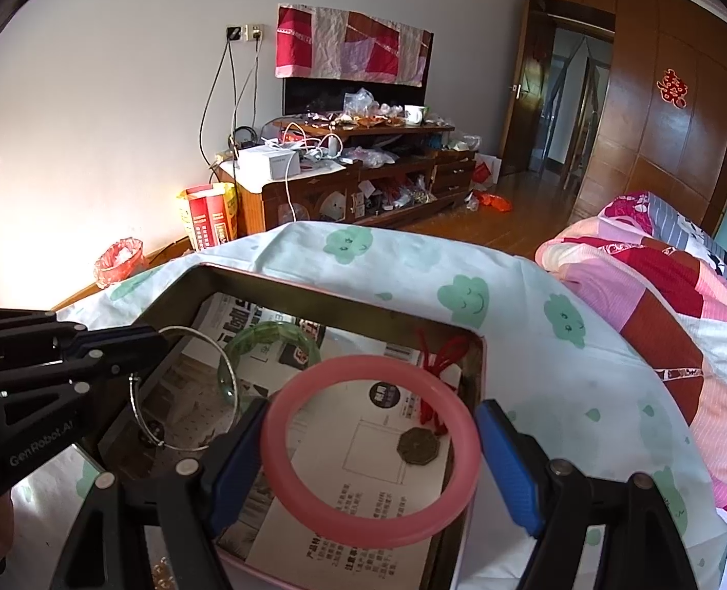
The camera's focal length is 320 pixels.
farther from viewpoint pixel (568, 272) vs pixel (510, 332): pixel (568, 272)
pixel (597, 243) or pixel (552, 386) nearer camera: pixel (552, 386)
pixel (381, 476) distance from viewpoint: 14.1 cm
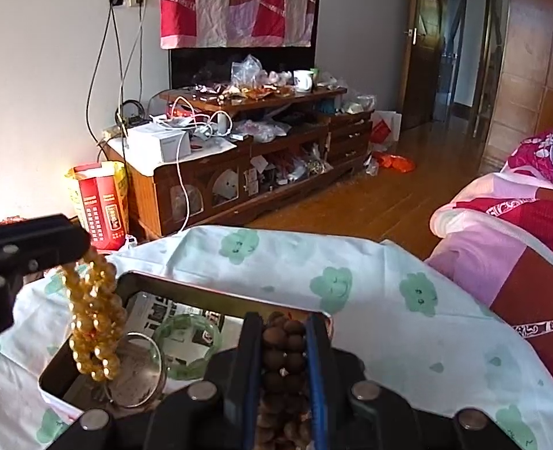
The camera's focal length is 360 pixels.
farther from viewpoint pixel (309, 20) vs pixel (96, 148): pixel (309, 20)
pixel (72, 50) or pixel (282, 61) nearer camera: pixel (72, 50)
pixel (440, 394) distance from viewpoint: 24.9 cm
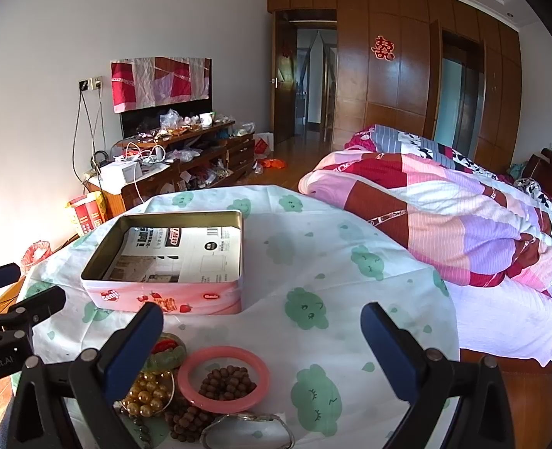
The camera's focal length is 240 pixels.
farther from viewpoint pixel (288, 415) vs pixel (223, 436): pixel (288, 415)
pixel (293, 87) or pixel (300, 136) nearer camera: pixel (293, 87)
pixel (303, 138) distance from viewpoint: 393.9 cm
